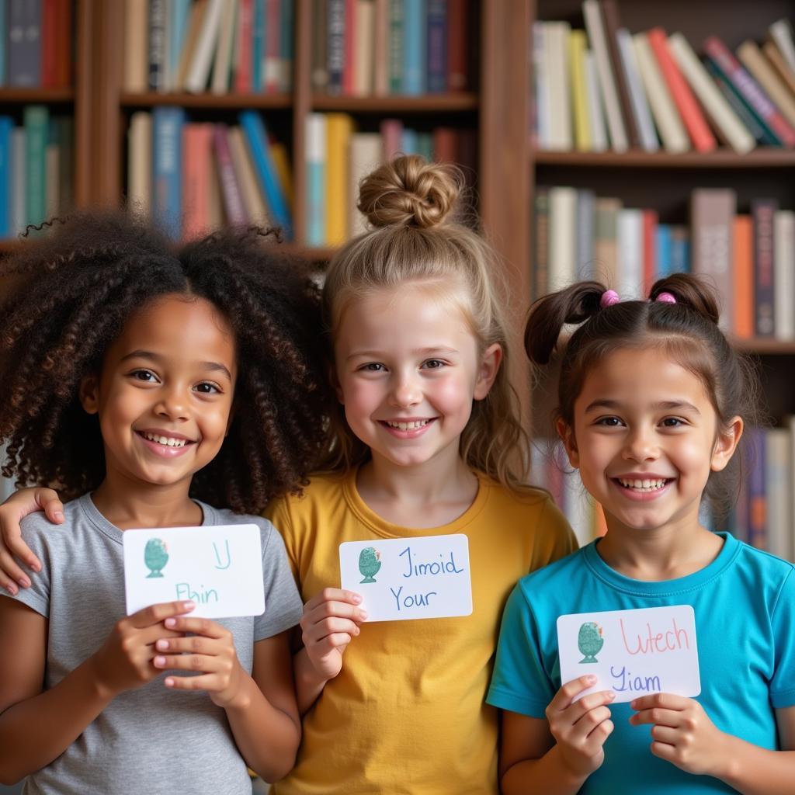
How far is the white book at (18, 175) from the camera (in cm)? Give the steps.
Edges: (17, 126), (19, 235)
True size ≈ 27.8 cm
Apparent size = √((19 − 17)² + (235 − 126)²) = 109 px
Focal length ≈ 950 px
Distance = focal length × true size / apparent size = 950 × 27.8 / 109 = 242.3 cm
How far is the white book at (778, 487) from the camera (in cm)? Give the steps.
Edges: (779, 429), (779, 557)
True size ≈ 31.7 cm
Apparent size = 557 − 429 = 128 px
Distance = focal length × true size / apparent size = 950 × 31.7 / 128 = 235.3 cm
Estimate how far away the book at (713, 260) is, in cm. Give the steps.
Edges: (725, 188), (725, 331)
True size ≈ 35.4 cm
Apparent size = 331 − 188 = 143 px
Distance = focal length × true size / apparent size = 950 × 35.4 / 143 = 235.2 cm
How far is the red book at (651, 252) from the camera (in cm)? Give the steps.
Edges: (649, 210), (649, 291)
True size ≈ 20.5 cm
Apparent size = 291 − 210 = 81 px
Distance = focal length × true size / apparent size = 950 × 20.5 / 81 = 240.4 cm
